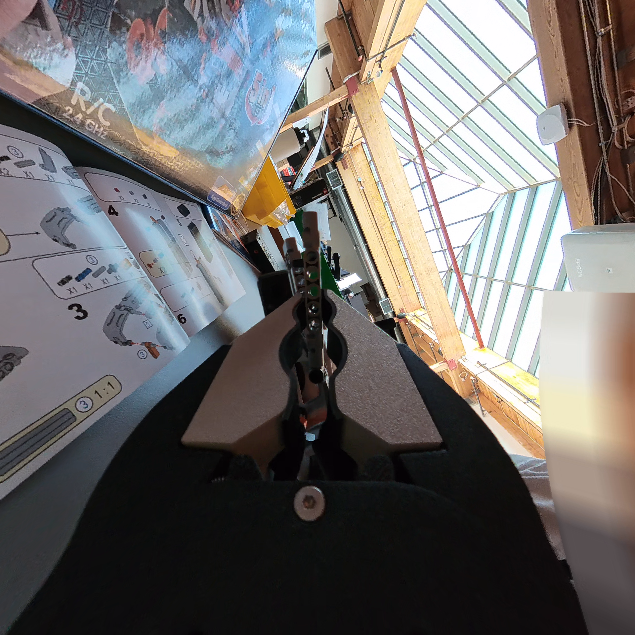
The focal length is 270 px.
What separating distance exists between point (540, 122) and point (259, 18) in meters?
2.98

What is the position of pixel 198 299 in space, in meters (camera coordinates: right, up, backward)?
(-0.100, 0.015, -0.223)

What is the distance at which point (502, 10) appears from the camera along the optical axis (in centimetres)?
381.2

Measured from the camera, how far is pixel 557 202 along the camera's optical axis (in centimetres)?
468.7

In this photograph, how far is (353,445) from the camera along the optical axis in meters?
0.07

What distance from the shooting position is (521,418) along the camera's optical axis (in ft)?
16.11

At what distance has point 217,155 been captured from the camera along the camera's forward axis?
0.789 feet

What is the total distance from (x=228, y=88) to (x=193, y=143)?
52 mm

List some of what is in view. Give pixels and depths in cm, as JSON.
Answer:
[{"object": "open booklet", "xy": [86, 275], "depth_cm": 12.3}]

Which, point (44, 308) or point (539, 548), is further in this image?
point (44, 308)

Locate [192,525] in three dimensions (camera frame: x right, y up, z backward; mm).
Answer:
(-22, -37, -47)

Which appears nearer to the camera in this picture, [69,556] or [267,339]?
[69,556]

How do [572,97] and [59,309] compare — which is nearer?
[59,309]

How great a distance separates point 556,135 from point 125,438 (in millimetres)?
3096

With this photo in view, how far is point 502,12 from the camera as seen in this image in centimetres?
383.6

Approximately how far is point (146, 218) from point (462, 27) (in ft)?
21.97

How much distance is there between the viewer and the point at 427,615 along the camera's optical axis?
0.04 m

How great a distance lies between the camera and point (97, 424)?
4.54 inches
